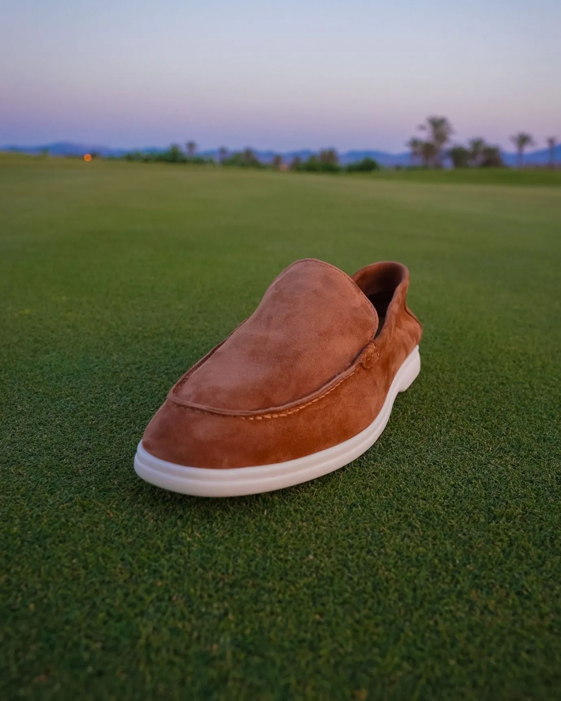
[request] Width across the brown suede loafer, please.
A: 0.108 m
B: 0.056 m
C: 0.208 m
D: 0.399 m
[reply] A
[request] camera to the brown suede loafer distance pls
A: 0.672 m
B: 0.319 m
C: 0.220 m
D: 0.463 m
[reply] D
[request] What is the Euclidean distance between the brown suede loafer seen at (x=288, y=385) and the white rubber sole seen at (x=277, y=469)?
A: 0.054 m
B: 0.091 m
[reply] A
